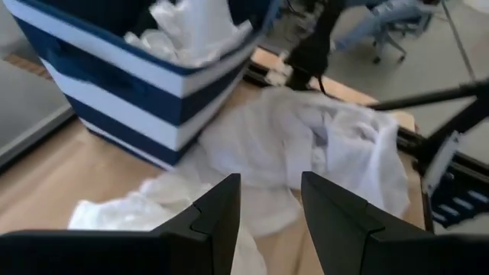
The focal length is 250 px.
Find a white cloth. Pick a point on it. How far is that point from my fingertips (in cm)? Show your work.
Where the fingertips would meet: pixel (269, 182), depth: about 11.0 cm
White cloth: pixel (294, 133), depth: about 52.1 cm
Forward = object depth - fingertip depth = 52.1 - 11.0 = 41.1 cm
Right of the fingertips: about 9.1 cm
Down from the fingertips: about -3.3 cm
Total distance = sqrt(forward^2 + right^2 + down^2) = sqrt(41.1^2 + 9.1^2 + (-3.3)^2) = 42.2 cm
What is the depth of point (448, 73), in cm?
276.4
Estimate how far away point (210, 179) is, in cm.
44.9
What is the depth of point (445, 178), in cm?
67.1
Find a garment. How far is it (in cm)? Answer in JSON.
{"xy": [394, 11], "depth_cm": 217.5}
